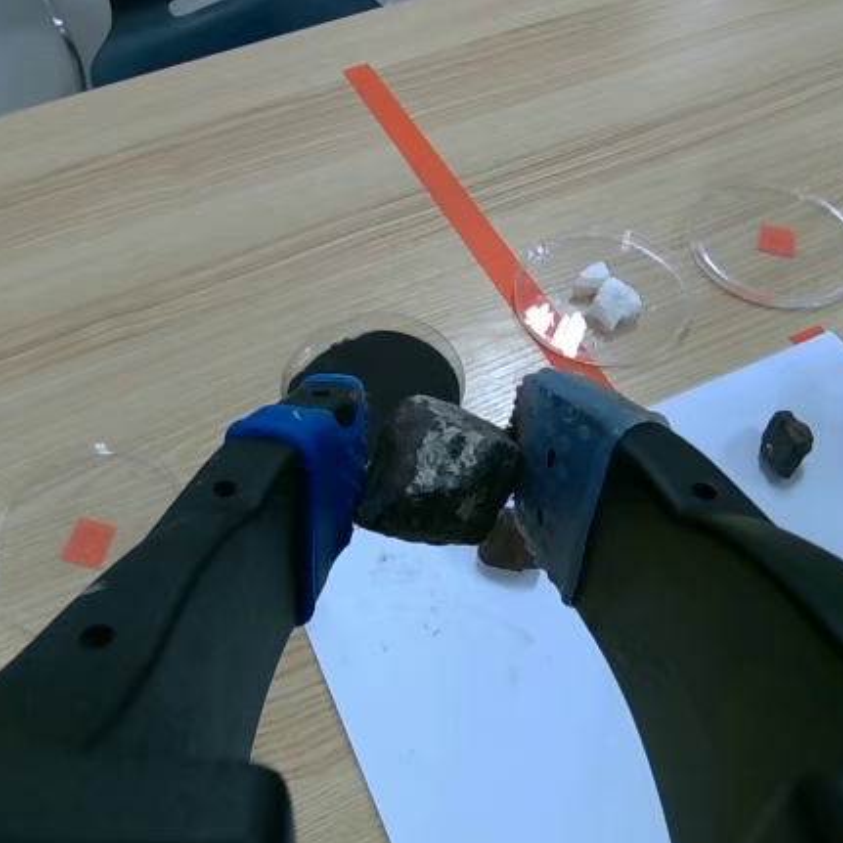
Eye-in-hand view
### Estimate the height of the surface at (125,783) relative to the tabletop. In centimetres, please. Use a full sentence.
Measured up from the tabletop, the surface at (125,783) is at 24.8 cm.

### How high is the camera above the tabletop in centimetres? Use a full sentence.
The camera is 30.3 cm above the tabletop.

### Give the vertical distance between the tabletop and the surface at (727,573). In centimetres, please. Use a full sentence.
Measured up from the tabletop, the surface at (727,573) is at 21.9 cm.

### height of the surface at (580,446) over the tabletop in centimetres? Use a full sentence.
Relative to the tabletop, the height of the surface at (580,446) is 20.3 cm.

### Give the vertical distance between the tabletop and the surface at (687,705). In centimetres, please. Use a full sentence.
The surface at (687,705) is 20.4 cm above the tabletop.

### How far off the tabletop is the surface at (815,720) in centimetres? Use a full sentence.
The surface at (815,720) is 22.4 cm above the tabletop.

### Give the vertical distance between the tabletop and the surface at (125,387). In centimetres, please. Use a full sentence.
The surface at (125,387) is 0.0 cm above the tabletop.

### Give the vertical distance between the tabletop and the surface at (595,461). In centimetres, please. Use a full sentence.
The surface at (595,461) is 20.4 cm above the tabletop.

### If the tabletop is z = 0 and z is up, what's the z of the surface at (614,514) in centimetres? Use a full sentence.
Measured up from the tabletop, the surface at (614,514) is at 20.2 cm.

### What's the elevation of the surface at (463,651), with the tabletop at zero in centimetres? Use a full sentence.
The surface at (463,651) is 0.0 cm above the tabletop.

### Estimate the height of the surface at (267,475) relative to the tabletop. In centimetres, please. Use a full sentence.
Measured up from the tabletop, the surface at (267,475) is at 21.4 cm.

